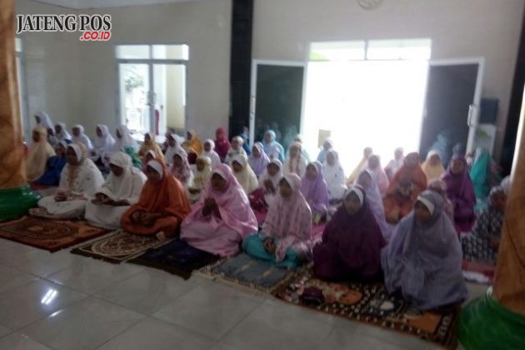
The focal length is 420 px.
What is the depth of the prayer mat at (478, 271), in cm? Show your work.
Opposite edges: (462, 269), (494, 269)
Physical size: about 25.9 cm
Size in pixels = 494 - 462 = 32 px
Depth = focal length * physical size / size in pixels = 420 * 25.9 / 32 = 339.9 cm
